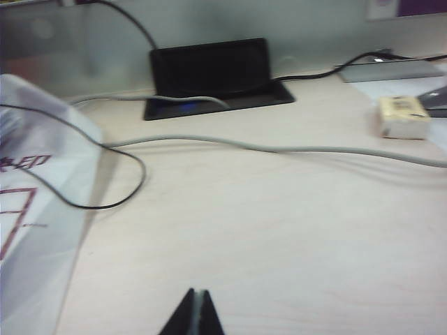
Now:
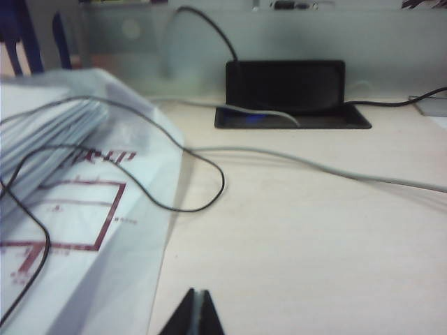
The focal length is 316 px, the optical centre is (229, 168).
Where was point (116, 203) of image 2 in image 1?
[26, 209]
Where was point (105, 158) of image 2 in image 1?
[17, 165]
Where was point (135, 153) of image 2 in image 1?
[49, 156]
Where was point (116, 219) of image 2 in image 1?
[24, 225]
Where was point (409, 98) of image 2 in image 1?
[333, 67]
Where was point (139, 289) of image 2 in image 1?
[48, 291]
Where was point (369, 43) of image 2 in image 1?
[287, 18]
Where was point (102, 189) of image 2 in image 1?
[11, 197]
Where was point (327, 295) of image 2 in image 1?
[235, 265]
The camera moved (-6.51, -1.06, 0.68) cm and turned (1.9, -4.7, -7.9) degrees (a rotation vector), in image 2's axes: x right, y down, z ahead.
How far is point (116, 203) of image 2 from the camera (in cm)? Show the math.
Same point in image 1: (26, 209)
Lens distortion: small
Corrected for the turn = (26, 209) rotated by (-1.9, 4.7, 7.9) degrees = (56, 192)
Disparity in x = 56 − 116 = -60 px
Pixels from centre = 56 − 229 = -173 px
Depth = (focal length × move right − pixels from centre × move ahead) / disparity = (316 × (-6.51) − (-173) × 0.68) / (-60) = (-2057.16 − (-117.64)) / (-60) = -1939.52 / (-60) = 32.3 cm
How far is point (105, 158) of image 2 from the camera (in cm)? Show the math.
Same point in image 1: (17, 165)
Lens distortion: small
Corrected for the turn = (17, 165) rotated by (-1.9, 4.7, 7.9) degrees = (54, 149)
Disparity in x = 54 − 105 = -51 px
Pixels from centre = 54 − 229 = -175 px
Depth = (focal length × move right − pixels from centre × move ahead) / disparity = (316 × (-6.51) − (-175) × 0.68) / (-51) = (-2057.16 − (-119)) / (-51) = -1938.16 / (-51) = 38.0 cm
